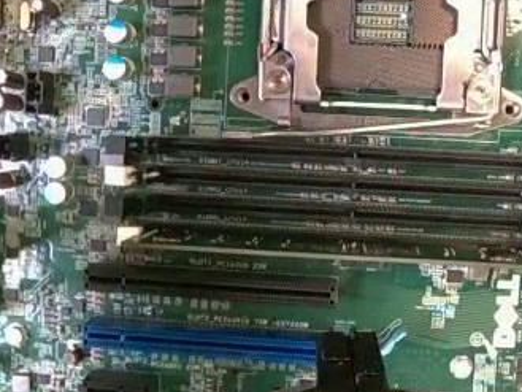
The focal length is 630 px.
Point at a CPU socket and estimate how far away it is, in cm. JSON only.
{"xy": [383, 16], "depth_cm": 21.6}
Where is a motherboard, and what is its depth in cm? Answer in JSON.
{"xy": [375, 83], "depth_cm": 21.6}
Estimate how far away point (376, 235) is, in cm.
22.1
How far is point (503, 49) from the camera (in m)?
0.215
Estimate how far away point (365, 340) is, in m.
0.144
